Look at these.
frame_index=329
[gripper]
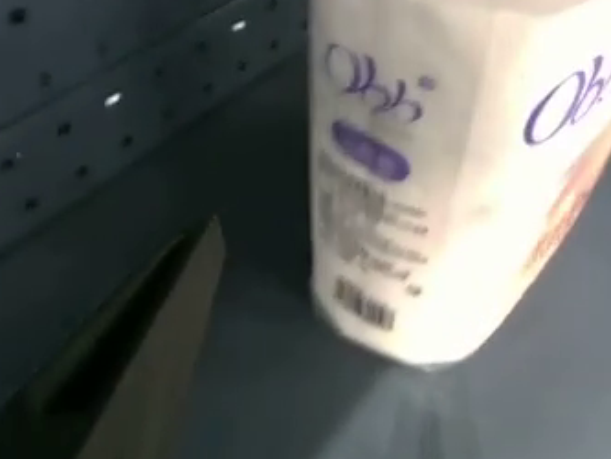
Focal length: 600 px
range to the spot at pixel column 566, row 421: 20.8 cm.
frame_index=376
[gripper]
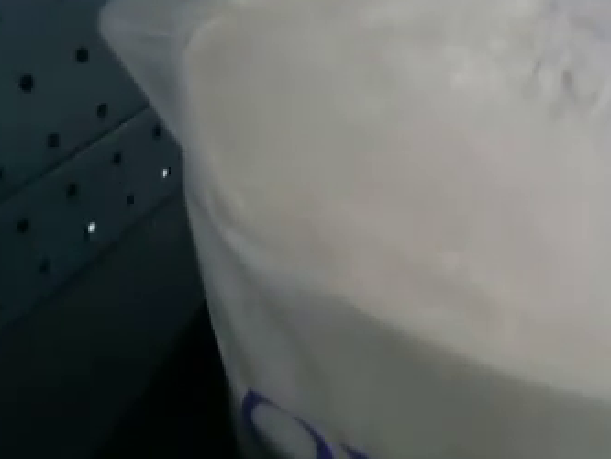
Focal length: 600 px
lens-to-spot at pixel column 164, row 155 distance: 31.1 cm.
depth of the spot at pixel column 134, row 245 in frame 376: 30.1 cm.
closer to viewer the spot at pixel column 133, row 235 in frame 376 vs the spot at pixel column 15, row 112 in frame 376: The spot at pixel column 15, row 112 in frame 376.
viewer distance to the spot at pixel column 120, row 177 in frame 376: 29.1 cm.
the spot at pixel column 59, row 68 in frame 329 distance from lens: 24.6 cm.
